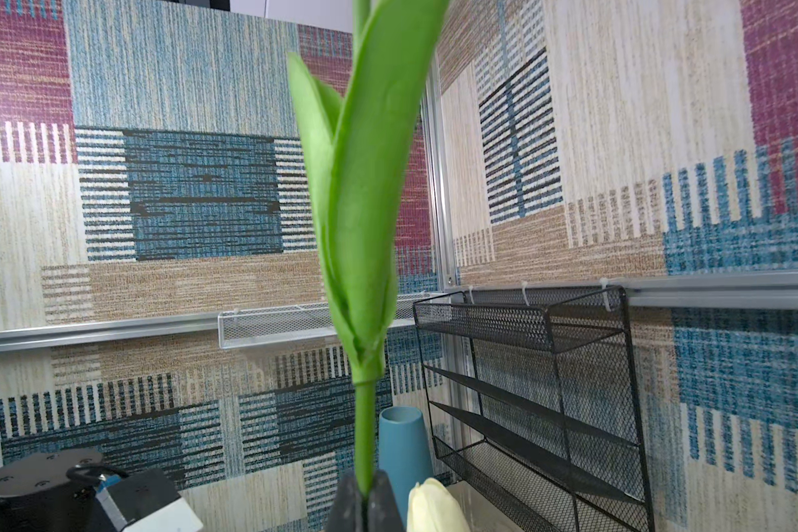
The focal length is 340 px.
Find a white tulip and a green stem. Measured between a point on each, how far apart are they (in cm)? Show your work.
White tulip: at (437, 529), depth ≈ 15.7 cm
Green stem: at (366, 388), depth ≈ 8.5 cm
Gap in the image plane ≈ 8.5 cm
Depth gap = 15.7 - 8.5 = 7.2 cm
Straight-line distance = √(gap in the image plane² + depth gap²) = √(8.5² + 7.2²) = 11.1 cm
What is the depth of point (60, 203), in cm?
56.7
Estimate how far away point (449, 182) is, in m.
0.77
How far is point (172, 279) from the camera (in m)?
0.62
